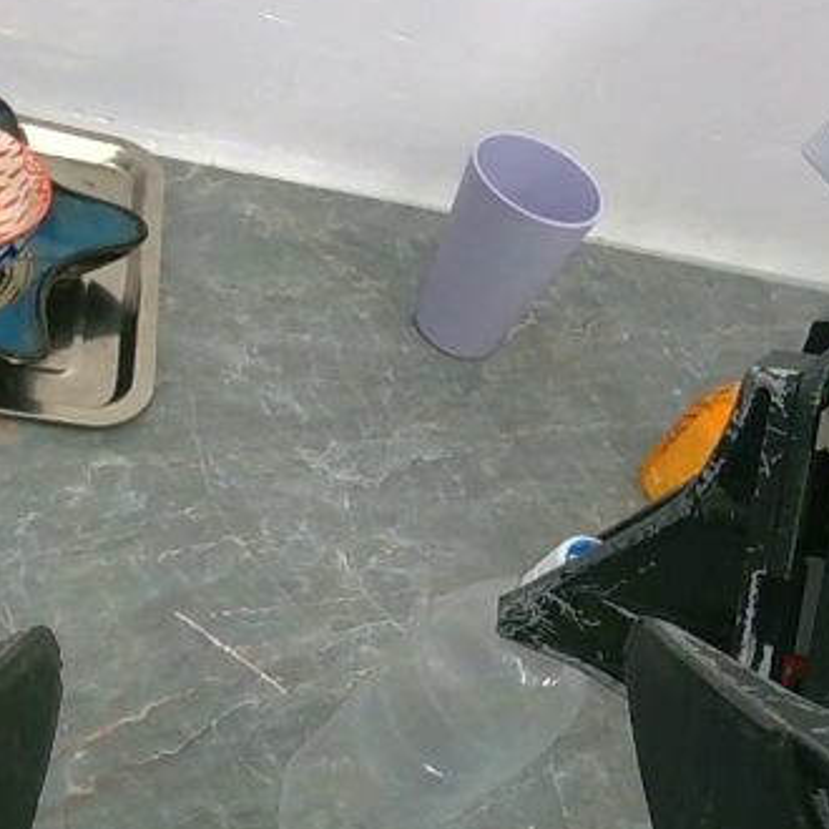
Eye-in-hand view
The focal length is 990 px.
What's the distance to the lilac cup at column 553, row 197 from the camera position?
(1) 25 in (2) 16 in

1

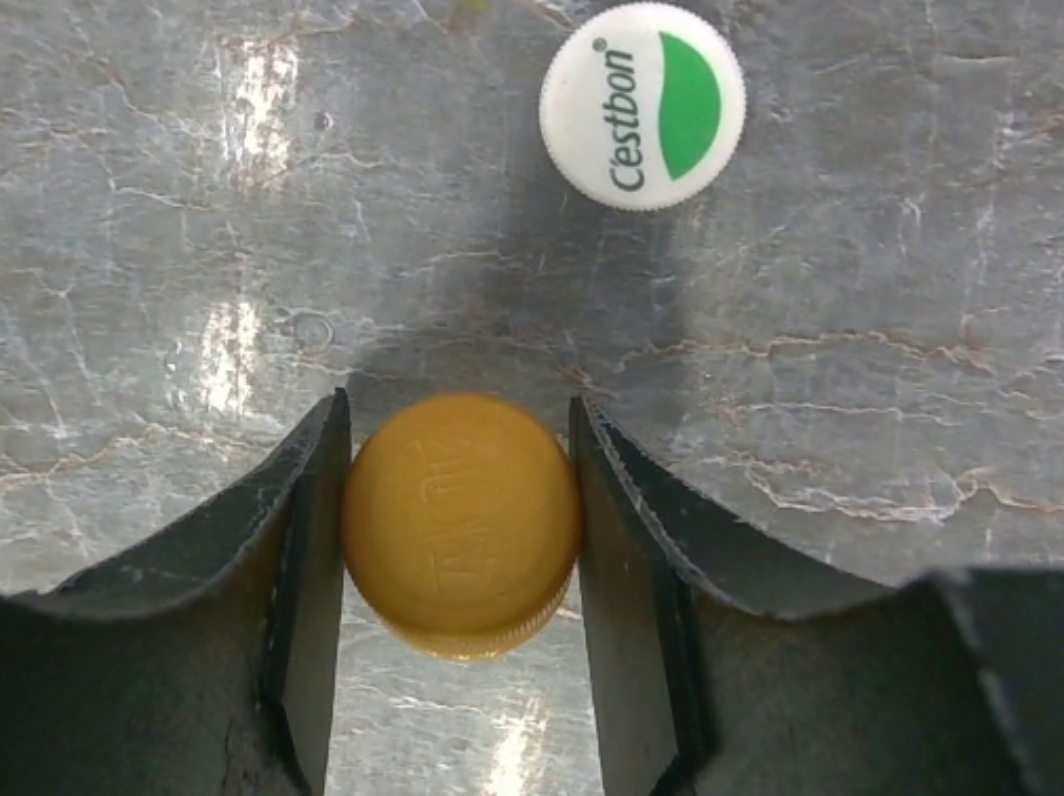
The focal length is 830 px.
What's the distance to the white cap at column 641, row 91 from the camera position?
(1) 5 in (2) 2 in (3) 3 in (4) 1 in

1

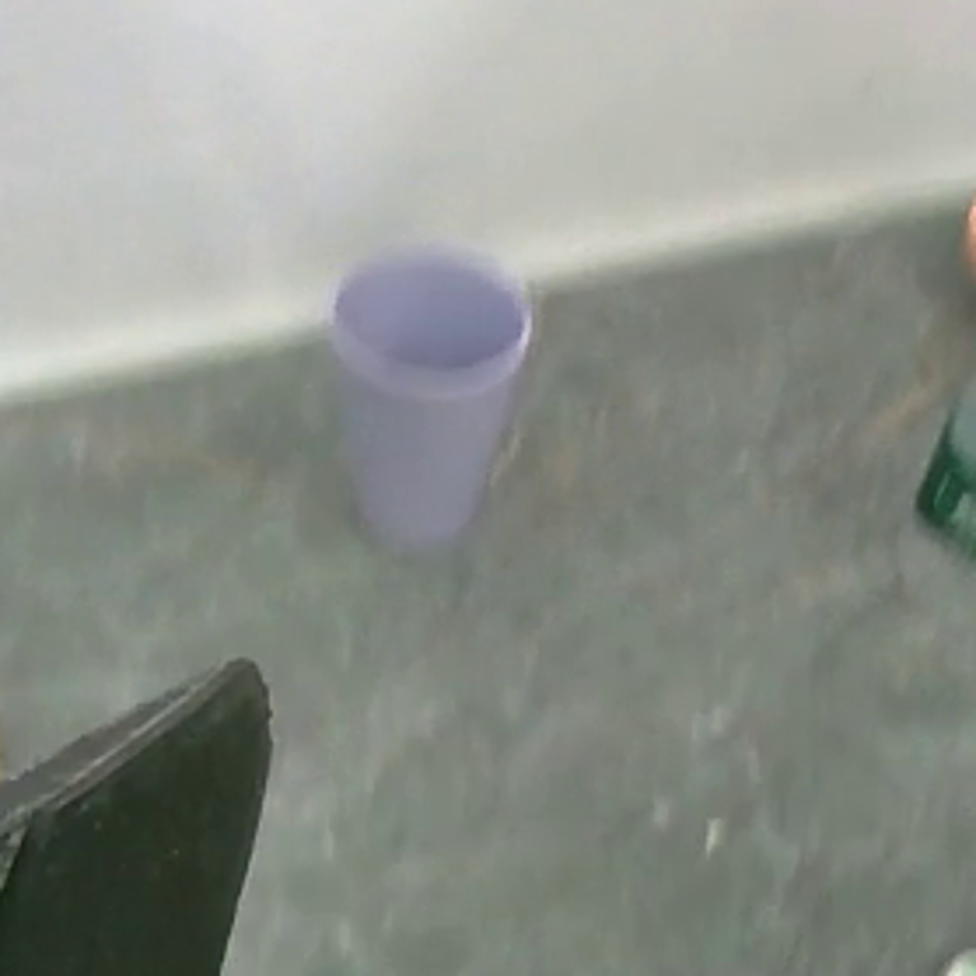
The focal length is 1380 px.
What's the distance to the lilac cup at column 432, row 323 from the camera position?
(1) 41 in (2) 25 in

2

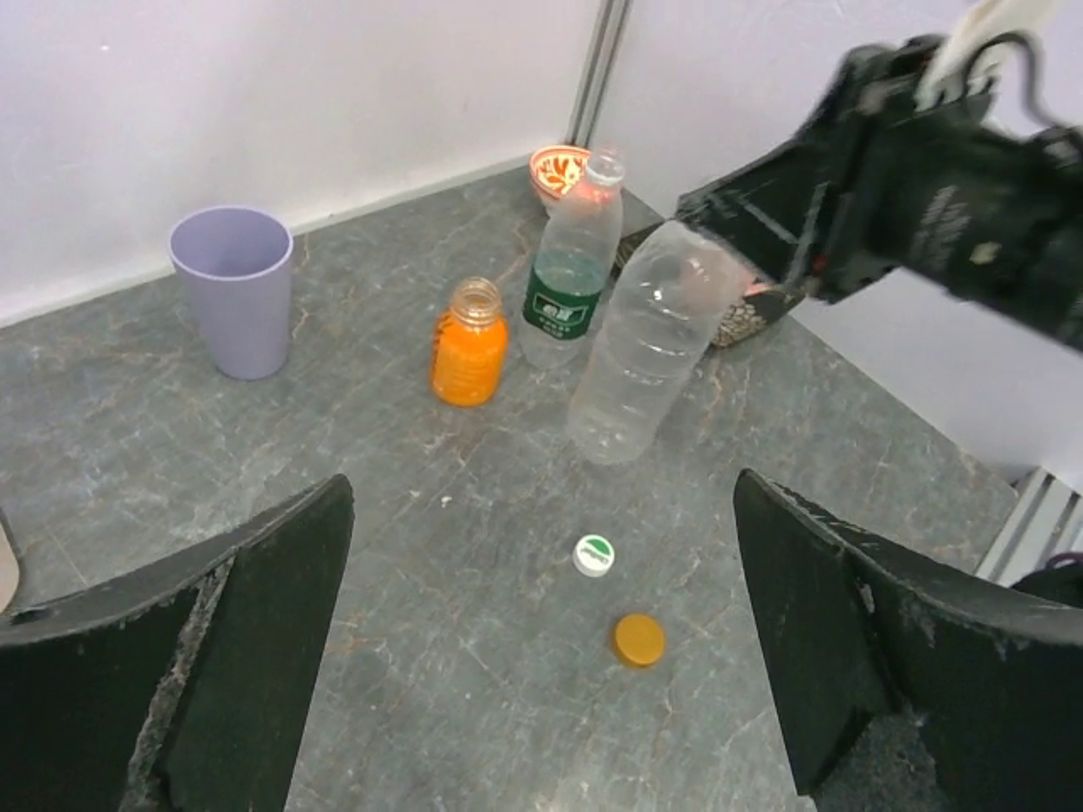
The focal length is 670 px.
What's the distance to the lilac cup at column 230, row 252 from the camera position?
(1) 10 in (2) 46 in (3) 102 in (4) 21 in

4

